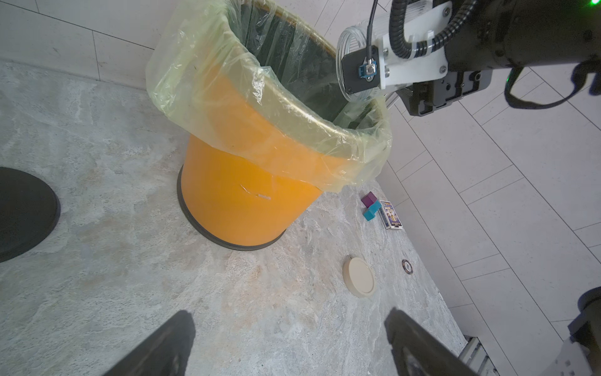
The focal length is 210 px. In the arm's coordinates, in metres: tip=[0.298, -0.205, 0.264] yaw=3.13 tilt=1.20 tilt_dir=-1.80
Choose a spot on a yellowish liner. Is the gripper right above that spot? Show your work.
Yellowish liner: pixel (227, 80)
Going straight down, the gripper lands at: (192, 355)
Offset right in the picture: about -0.059 m (measured in the arm's xy plane; from this camera angle, the point appears right of the landing spot)
Offset up in the picture: about 0.159 m
Picture right, in the arm's axes = (cos(yaw), sin(yaw)) = (cos(3.13), sin(3.13)) = (-1.000, 0.012)
Picture up, in the arm's axes = (-sin(yaw), cos(yaw)) = (-0.012, -1.000)
Move = offset right * picture right + offset up * picture up = -0.059 * (-1.000, 0.012) + 0.159 * (-0.012, -1.000) = (0.057, -0.160) m
Goal = tip + move = (0.298, -0.205) + (0.057, -0.160) = (0.355, -0.365) m
Distance to move = sqrt(0.057^2 + (-0.160)^2) = 0.170 m
Lined up (within 0.02 m)? 0.170 >= 0.02, so no
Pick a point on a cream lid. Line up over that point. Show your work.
Cream lid: pixel (359, 276)
Going straight down, the gripper lands at: (192, 355)
Offset right in the picture: about 0.303 m
Offset up in the picture: about 0.140 m
Picture right, in the arm's axes = (cos(yaw), sin(yaw)) = (cos(3.13), sin(3.13)) = (-1.000, 0.012)
Picture up, in the arm's axes = (-sin(yaw), cos(yaw)) = (-0.012, -1.000)
Move = offset right * picture right + offset up * picture up = 0.303 * (-1.000, 0.012) + 0.140 * (-0.012, -1.000) = (-0.305, -0.136) m
Goal = tip + move = (0.298, -0.205) + (-0.305, -0.136) = (-0.007, -0.341) m
Distance to move = sqrt((-0.305)^2 + (-0.136)^2) = 0.334 m
Already lined up (within 0.02 m)? 0.334 >= 0.02, so no
